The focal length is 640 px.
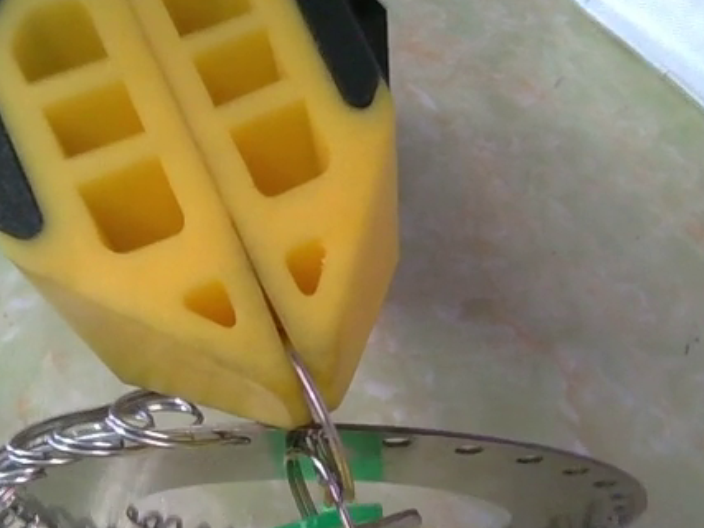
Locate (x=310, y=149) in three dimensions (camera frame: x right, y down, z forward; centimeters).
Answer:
(-0.5, -1.5, 8.6)

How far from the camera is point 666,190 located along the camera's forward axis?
36.5 cm

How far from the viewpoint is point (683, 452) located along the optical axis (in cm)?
27.5

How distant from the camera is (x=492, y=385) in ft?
0.962

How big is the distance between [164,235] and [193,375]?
0.062 feet

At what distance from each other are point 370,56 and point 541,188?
299 mm

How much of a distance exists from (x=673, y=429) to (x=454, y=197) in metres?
0.161

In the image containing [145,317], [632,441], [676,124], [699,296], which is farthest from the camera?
[676,124]

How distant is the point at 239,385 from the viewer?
0.244 feet

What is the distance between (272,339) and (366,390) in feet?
0.732

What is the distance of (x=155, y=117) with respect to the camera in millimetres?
78

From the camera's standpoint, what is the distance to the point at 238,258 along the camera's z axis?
0.075 meters

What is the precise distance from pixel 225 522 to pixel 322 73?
220 millimetres

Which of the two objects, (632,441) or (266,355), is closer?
(266,355)

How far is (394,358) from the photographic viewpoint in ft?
0.985

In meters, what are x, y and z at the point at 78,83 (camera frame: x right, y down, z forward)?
(-0.033, -0.022, 0.079)

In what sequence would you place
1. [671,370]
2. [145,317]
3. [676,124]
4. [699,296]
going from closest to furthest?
[145,317], [671,370], [699,296], [676,124]

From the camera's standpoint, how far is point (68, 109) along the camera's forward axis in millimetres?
79

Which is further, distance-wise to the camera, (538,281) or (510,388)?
(538,281)

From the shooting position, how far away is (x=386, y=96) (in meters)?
0.084

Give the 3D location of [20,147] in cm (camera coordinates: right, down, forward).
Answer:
(-3.9, -1.4, 7.6)

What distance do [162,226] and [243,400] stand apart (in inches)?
0.96

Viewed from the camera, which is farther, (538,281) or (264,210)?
(538,281)
